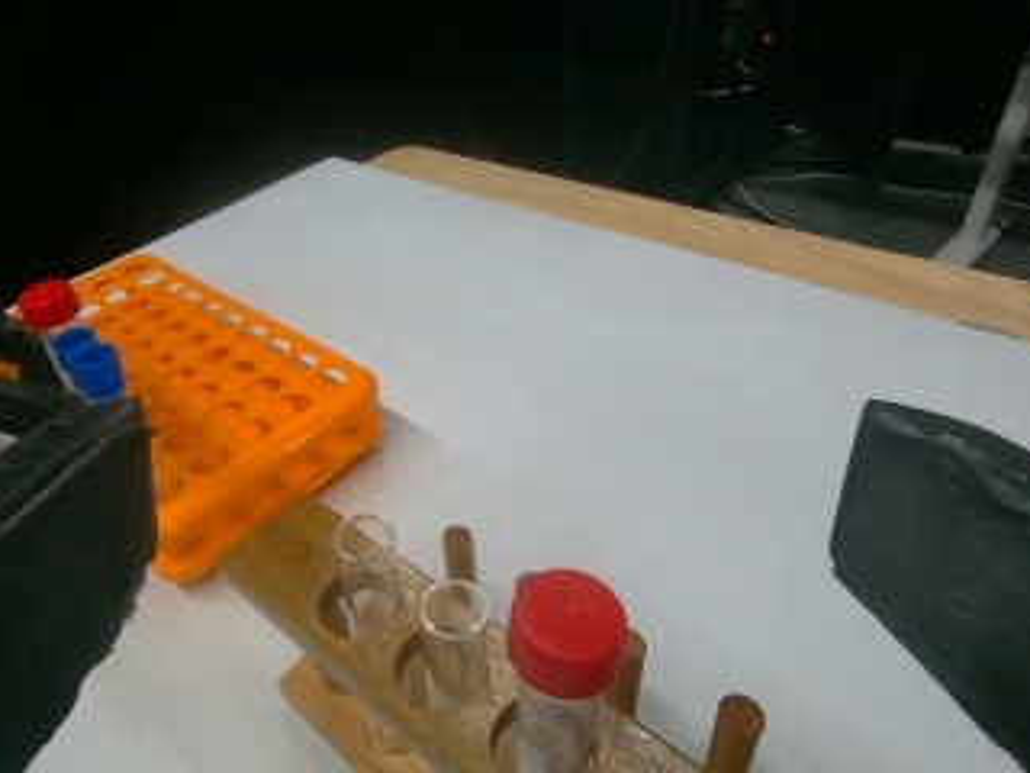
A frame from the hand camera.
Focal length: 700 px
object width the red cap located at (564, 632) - 2.0cm
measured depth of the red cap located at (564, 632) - 12.0cm
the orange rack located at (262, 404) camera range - 32.3cm
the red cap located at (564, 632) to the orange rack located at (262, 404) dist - 22.8cm
